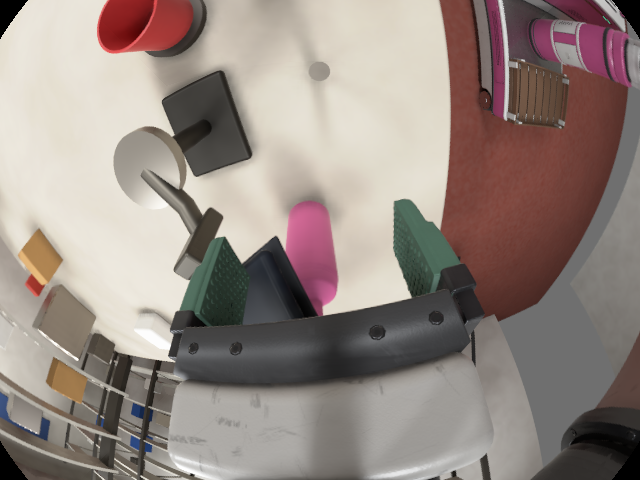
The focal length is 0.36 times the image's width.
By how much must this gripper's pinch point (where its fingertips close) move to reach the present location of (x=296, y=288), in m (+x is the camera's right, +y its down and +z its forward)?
(-0.012, 0.030, 0.018)

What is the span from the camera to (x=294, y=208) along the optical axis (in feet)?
1.377

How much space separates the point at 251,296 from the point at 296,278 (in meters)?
0.037

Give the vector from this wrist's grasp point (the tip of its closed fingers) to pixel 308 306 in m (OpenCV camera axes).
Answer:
(-0.003, 0.042, 0.013)

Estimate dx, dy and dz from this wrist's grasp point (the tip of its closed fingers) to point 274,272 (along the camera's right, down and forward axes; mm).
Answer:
(-26, 20, 16)

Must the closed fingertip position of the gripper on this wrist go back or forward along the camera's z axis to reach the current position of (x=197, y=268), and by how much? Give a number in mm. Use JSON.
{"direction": "back", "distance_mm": 25}

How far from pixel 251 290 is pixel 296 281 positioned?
35mm

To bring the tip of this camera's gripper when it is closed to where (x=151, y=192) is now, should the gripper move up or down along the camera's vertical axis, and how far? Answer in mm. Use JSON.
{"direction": "up", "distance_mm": 52}

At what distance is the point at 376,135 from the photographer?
1.142 feet

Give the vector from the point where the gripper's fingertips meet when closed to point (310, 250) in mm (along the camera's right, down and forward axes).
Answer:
(-9, 13, 190)

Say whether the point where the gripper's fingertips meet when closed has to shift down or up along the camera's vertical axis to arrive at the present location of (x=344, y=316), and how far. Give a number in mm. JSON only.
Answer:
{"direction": "down", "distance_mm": 21}

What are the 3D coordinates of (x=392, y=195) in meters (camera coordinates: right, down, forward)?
(0.143, -0.088, 0.429)

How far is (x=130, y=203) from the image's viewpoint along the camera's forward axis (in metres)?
0.393

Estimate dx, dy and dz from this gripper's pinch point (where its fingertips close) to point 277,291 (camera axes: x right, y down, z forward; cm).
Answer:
(-2.4, 3.2, 1.3)

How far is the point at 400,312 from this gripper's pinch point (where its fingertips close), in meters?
0.078

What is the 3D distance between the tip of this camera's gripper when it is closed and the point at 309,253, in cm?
18.7

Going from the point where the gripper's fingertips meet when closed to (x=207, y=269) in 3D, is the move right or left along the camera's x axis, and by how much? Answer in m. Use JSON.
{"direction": "left", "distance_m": 0.052}

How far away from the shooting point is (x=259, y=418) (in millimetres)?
45

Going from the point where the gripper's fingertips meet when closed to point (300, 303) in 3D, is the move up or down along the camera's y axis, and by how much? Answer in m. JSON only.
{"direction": "down", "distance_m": 0.040}

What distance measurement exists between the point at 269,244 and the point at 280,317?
2.03 inches
